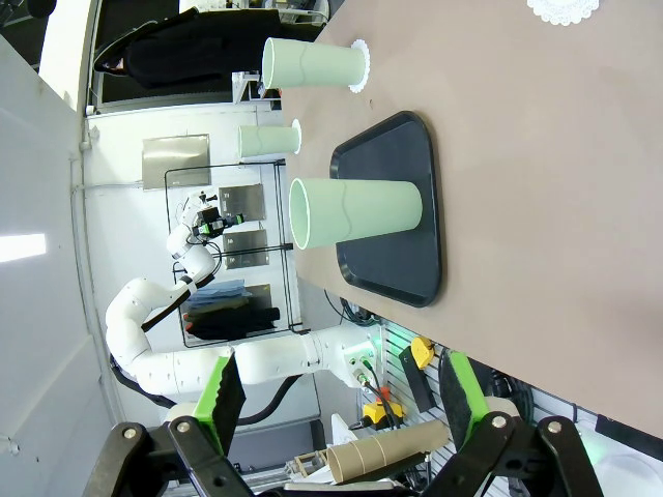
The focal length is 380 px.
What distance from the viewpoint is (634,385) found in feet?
0.70

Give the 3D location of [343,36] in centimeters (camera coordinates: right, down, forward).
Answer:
(1.8, -41.8, 62.7)

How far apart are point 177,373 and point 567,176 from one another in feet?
2.90

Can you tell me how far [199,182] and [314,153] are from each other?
347.3 cm

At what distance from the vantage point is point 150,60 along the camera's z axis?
191.2cm

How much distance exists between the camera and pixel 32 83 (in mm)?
2077

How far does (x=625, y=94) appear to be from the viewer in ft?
0.65

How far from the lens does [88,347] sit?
3.31 metres

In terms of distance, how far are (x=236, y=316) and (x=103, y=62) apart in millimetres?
2963

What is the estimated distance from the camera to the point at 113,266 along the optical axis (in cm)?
362.9

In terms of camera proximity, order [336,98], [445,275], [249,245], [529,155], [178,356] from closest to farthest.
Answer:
1. [529,155]
2. [445,275]
3. [336,98]
4. [178,356]
5. [249,245]

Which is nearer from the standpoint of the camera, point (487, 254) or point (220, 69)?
point (487, 254)

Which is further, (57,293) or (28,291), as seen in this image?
(57,293)

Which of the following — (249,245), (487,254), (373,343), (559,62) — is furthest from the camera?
(249,245)

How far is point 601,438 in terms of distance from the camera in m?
0.35

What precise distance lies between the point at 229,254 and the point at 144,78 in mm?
2384

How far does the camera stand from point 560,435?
0.08 m

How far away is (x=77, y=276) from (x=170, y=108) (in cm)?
211.5

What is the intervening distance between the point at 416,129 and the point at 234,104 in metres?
4.13

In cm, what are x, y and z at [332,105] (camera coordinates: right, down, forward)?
(-0.3, -31.2, 72.5)

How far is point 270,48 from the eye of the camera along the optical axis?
20.59 inches

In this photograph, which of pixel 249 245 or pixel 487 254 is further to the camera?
pixel 249 245

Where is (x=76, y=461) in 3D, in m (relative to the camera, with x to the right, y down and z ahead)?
(-2.223, 1.751, 2.368)
